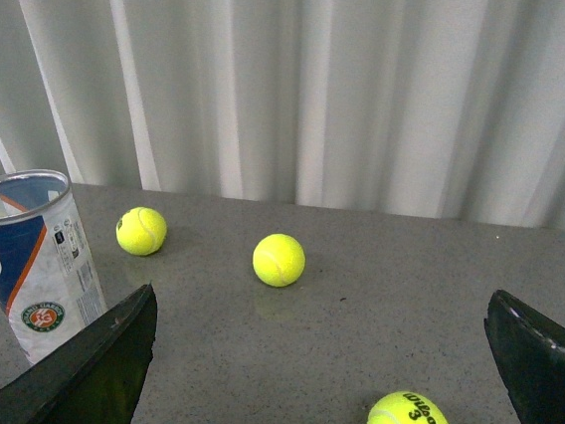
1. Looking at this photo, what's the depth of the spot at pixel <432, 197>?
Somewhere near 66.5 centimeters.
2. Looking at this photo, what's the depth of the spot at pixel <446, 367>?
Somewhere near 41.6 centimeters.
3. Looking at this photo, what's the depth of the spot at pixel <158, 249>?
Somewhere near 58.4 centimeters.
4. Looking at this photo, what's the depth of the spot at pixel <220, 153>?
Somewhere near 69.0 centimeters.
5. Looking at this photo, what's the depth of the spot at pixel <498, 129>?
Somewhere near 61.6 centimeters.
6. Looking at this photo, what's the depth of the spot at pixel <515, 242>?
Somewhere near 62.1 centimeters.
